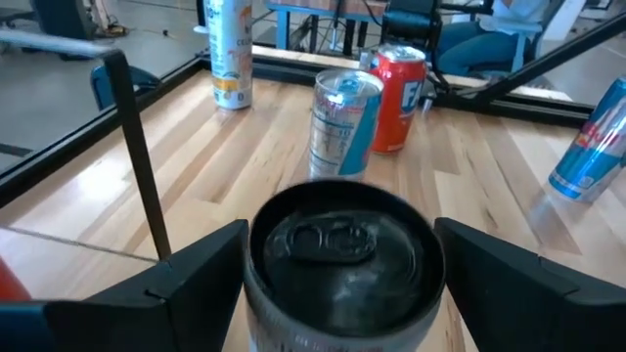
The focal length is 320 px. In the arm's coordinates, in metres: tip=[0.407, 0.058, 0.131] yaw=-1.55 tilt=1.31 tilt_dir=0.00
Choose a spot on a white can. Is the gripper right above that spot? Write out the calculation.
White can: at (236, 33)
Spot straight below the gripper: (344, 234)
Offset right in the image ≈ -0.113 m
Offset up in the image ≈ 0.361 m
Image right, in the arm's axes = (cos(yaw), sin(yaw)) = (cos(-1.55), sin(-1.55)) = (0.021, -1.000)
Image up, in the arm's axes = (-sin(yaw), cos(yaw)) = (1.000, 0.021)
Move = offset right × image right + offset up × image up = -0.113 × (0.021, -1.000) + 0.361 × (1.000, 0.021) = (0.359, 0.121) m
Target = tip + move = (0.407, 0.058) + (0.359, 0.121) = (0.766, 0.179) m
Distance to move = √(0.359² + 0.121²) = 0.379 m
Lined up (within 0.02 m)? 0.379 ≥ 0.02, so no
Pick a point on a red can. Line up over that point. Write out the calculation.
Red can: at (401, 69)
Spot straight below the gripper: (344, 234)
Offset right in the image ≈ 0.085 m
Offset up in the image ≈ 0.272 m
Image right, in the arm's axes = (cos(yaw), sin(yaw)) = (cos(-1.55), sin(-1.55)) = (0.021, -1.000)
Image up, in the arm's axes = (-sin(yaw), cos(yaw)) = (1.000, 0.021)
Move = offset right × image right + offset up × image up = 0.085 × (0.021, -1.000) + 0.272 × (1.000, 0.021) = (0.274, -0.079) m
Target = tip + move = (0.407, 0.058) + (0.274, -0.079) = (0.681, -0.021) m
Distance to move = √(0.274² + (-0.079)²) = 0.285 m
Lined up already (within 0.02 m)? 0.285 ≥ 0.02, so no
